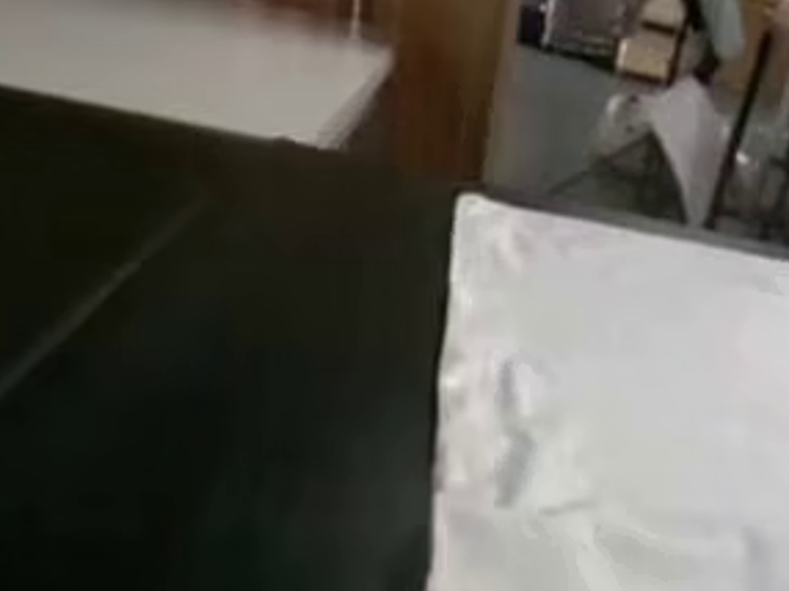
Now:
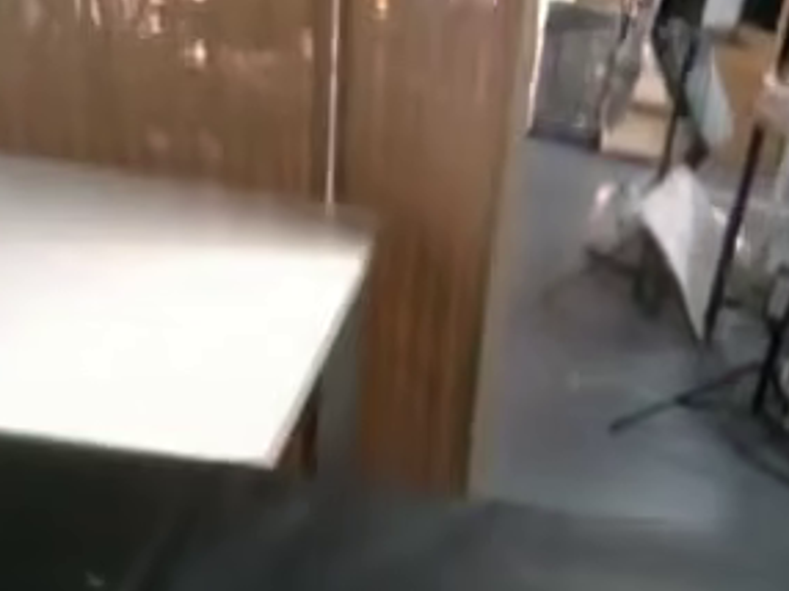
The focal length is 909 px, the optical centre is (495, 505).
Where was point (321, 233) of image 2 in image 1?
[347, 39]
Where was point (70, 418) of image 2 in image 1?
[156, 109]
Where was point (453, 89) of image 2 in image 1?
out of view
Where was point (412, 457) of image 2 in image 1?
hidden
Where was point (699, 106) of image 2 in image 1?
[711, 10]
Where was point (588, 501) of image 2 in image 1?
hidden
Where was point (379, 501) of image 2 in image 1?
[396, 168]
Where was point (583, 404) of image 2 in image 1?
hidden
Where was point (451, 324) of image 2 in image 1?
[457, 129]
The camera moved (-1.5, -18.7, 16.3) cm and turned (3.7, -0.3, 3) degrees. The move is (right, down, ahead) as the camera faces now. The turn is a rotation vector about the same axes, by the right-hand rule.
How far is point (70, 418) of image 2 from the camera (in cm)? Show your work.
Same point in image 1: (156, 109)
Lens distortion: small
Corrected for the turn = (156, 109) rotated by (-3.7, 0.3, -3) degrees = (152, 195)
Parallax in y = 195 − 418 = -223 px
Pixels from centre = 195 − 505 = -310 px
Depth = (focal length × move down − pixels from centre × move ahead) / parallax = (909 × (-18.7) − (-310) × 16.3) / (-223) = (-16998.3 − (-5053)) / (-223) = -11945.3 / (-223) = 53.6 cm
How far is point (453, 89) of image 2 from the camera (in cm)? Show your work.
Same point in image 1: out of view, so can't triangulate
Depth by eye ≈ 86.2 cm
